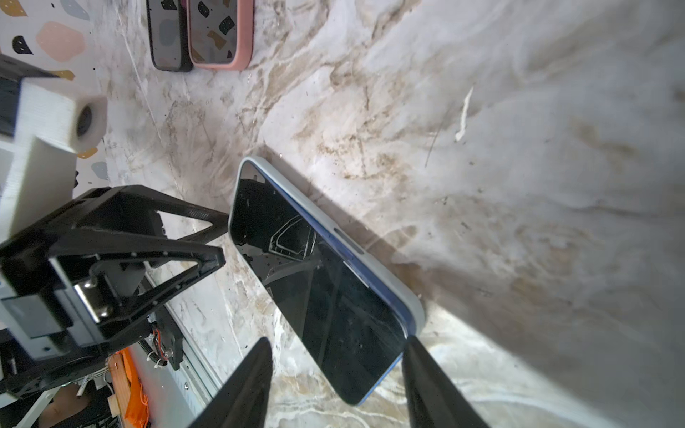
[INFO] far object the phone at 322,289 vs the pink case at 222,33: pink case
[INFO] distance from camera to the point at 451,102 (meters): 0.095
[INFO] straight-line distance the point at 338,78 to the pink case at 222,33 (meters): 0.100
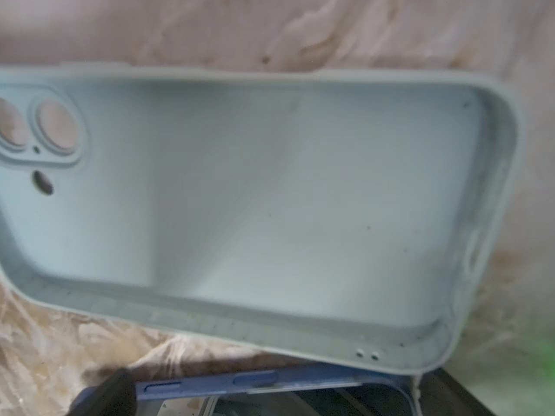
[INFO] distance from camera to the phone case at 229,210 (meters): 0.086
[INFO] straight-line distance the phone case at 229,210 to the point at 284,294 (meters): 0.031
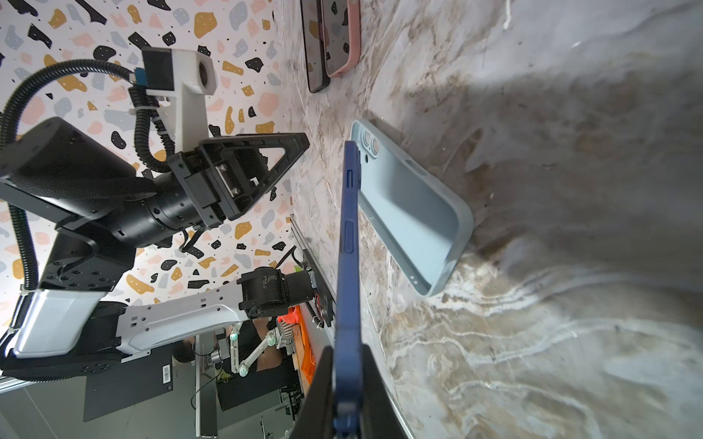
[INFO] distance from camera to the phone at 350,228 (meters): 0.101
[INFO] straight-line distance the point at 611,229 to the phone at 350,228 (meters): 0.090
